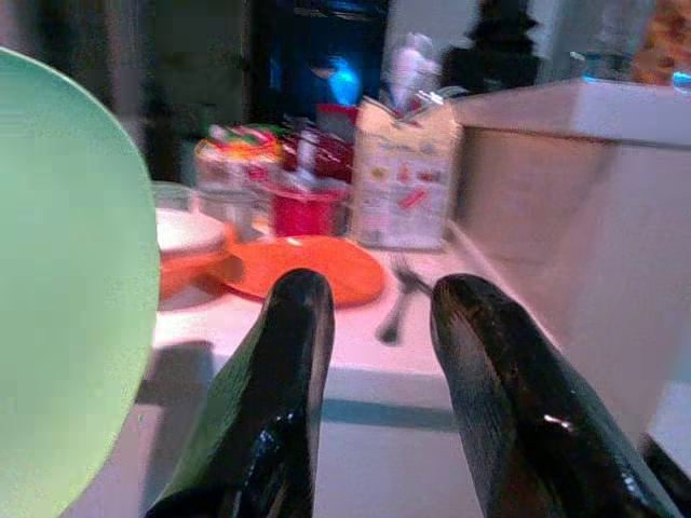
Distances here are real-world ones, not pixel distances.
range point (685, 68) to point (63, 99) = 549 mm
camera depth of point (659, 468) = 381 mm
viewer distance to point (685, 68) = 442 mm
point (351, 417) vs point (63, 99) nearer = point (63, 99)
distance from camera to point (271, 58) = 854 mm
